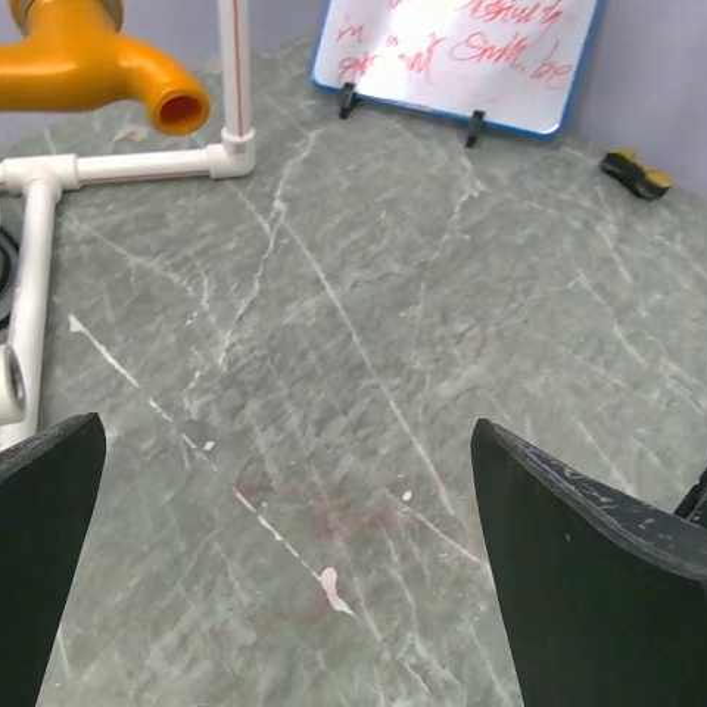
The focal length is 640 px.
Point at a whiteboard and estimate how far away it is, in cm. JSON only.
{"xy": [451, 58], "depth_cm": 71.7}
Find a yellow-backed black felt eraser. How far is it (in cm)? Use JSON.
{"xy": [647, 183], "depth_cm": 66.4}
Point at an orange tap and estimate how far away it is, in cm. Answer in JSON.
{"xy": [78, 67], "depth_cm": 19.5}
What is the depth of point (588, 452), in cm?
46.5
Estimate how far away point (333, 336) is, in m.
0.527
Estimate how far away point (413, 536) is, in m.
0.417
